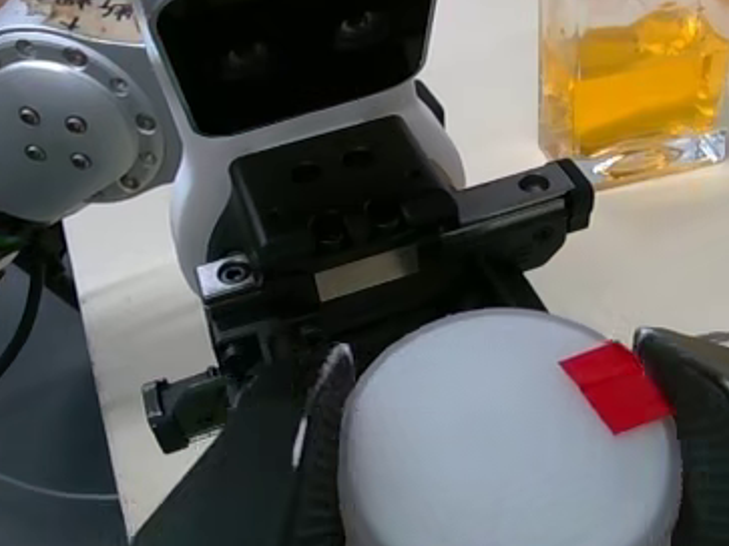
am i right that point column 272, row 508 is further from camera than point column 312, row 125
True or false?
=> false
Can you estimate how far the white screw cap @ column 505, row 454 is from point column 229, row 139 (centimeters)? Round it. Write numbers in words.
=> eight centimetres
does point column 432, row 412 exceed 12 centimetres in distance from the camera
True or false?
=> false
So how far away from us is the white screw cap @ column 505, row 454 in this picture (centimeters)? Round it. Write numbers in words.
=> eight centimetres
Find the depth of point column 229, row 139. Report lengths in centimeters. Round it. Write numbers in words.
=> fourteen centimetres
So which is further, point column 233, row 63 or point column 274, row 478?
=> point column 233, row 63
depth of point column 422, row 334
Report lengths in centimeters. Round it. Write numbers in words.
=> ten centimetres
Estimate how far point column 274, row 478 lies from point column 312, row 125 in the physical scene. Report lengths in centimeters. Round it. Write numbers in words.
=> eight centimetres
